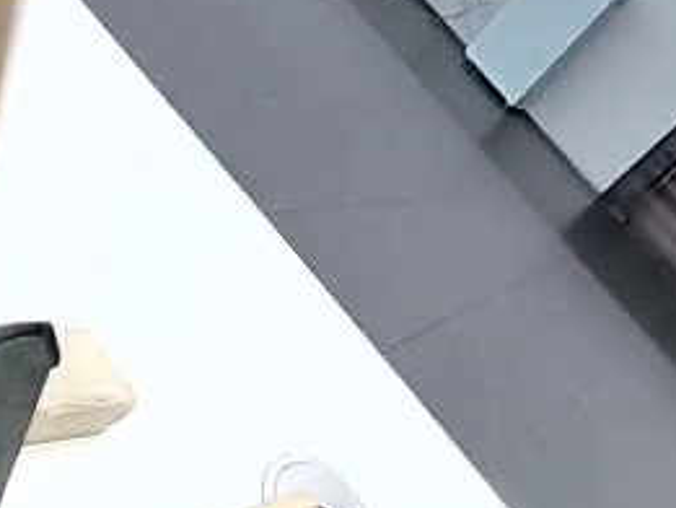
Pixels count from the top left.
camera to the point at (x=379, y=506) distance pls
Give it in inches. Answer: About 13.4in.
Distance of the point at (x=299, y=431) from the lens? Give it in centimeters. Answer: The depth is 34.1cm.
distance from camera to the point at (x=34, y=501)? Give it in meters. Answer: Roughly 0.243m.
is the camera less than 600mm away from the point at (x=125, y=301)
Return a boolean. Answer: True
